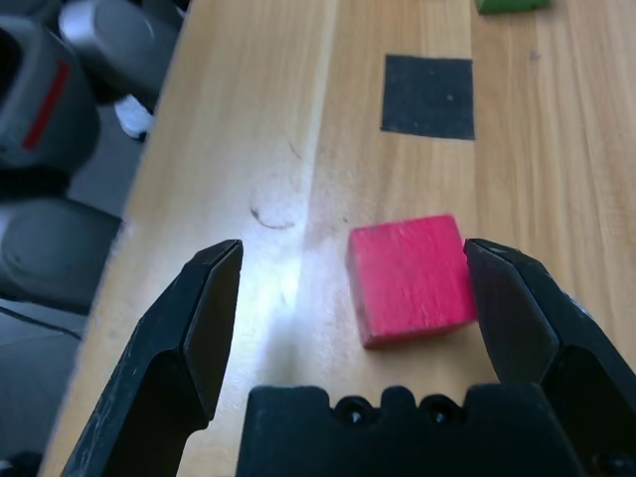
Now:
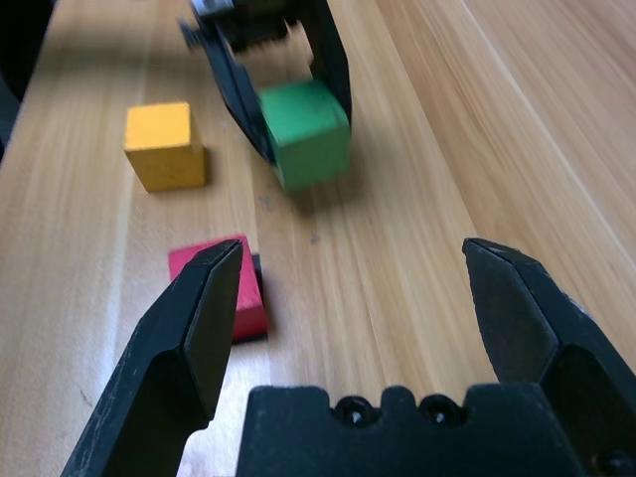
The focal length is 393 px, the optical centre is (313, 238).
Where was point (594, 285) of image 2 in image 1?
out of view
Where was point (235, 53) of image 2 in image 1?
out of view
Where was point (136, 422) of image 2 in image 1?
on the gripper
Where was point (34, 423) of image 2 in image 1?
[247, 163]
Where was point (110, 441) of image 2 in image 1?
on the gripper
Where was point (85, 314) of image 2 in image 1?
[294, 85]
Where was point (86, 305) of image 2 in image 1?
[295, 78]
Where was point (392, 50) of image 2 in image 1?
out of view
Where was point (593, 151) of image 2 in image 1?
out of view
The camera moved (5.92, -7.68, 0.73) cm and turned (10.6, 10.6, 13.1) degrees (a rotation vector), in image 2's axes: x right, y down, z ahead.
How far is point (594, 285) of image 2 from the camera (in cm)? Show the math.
Match in image 1: out of view, so can't triangulate
Depth by eye ≈ 23.2 cm
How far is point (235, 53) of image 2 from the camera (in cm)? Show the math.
Match in image 1: out of view, so can't triangulate
Depth by eye ≈ 23.5 cm
